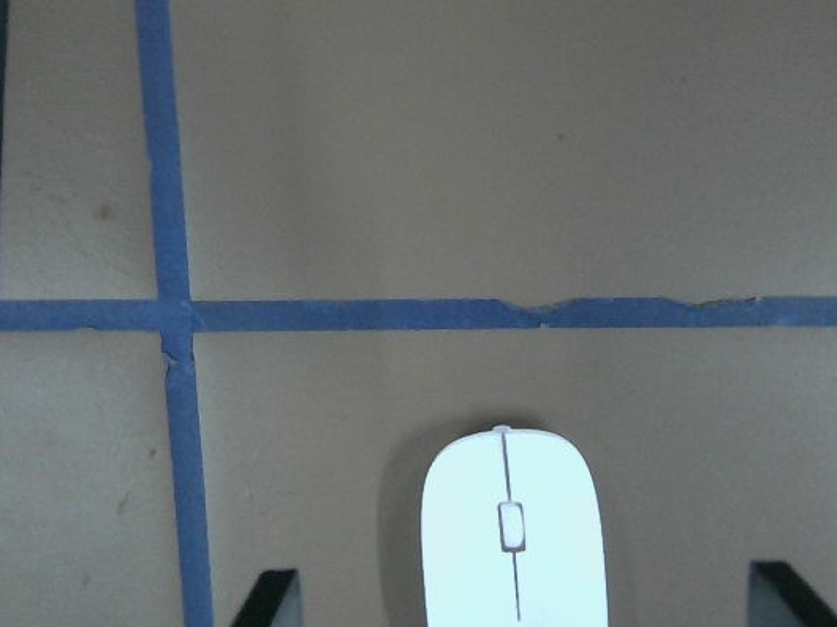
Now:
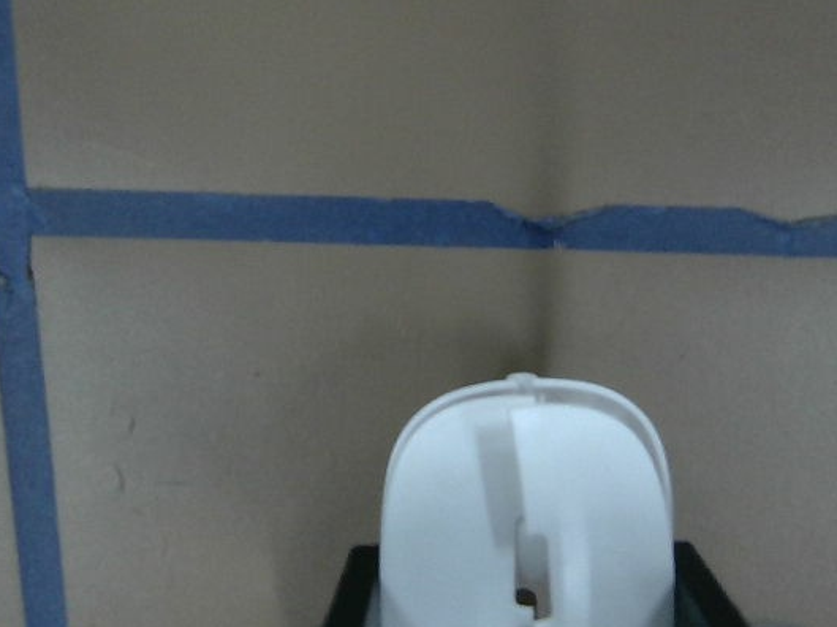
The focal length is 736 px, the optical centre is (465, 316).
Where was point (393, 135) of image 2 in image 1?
[432, 259]
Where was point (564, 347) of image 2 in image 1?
[549, 393]
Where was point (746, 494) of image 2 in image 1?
[677, 488]
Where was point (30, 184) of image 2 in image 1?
[193, 298]
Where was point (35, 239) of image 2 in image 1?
[196, 334]
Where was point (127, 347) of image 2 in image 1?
[256, 403]
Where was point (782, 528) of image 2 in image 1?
[703, 510]
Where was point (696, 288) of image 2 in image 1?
[636, 351]
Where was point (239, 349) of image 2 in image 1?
[332, 401]
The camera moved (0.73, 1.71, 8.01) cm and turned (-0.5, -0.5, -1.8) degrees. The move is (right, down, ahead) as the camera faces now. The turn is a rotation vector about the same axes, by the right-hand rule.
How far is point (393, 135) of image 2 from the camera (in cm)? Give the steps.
Match in image 1: (432, 259)
Lens distortion: small
Corrected for the turn = (432, 259) rotated by (0.5, 0.5, 1.8) degrees = (440, 252)
Shift in y = 252 - 135 = 117 px
Pixels from centre = 252 - 316 = -64 px
Depth = (focal length * move down - pixels from centre * move ahead) / shift = (736 * 1.71 - (-64) * 8.01) / 117 = (1258.56 - (-512.64)) / 117 = 1771.2 / 117 = 15.1 cm
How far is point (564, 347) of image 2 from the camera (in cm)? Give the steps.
Match in image 1: (549, 393)
Lens distortion: small
Corrected for the turn = (549, 393) rotated by (0.5, 0.5, 1.8) degrees = (553, 389)
Shift in y = 389 - 347 = 42 px
Pixels from centre = 389 - 316 = 73 px
Depth = (focal length * move down - pixels from centre * move ahead) / shift = (736 * 1.71 - 73 * 8.01) / 42 = (1258.56 - 584.73) / 42 = 673.83 / 42 = 16.0 cm
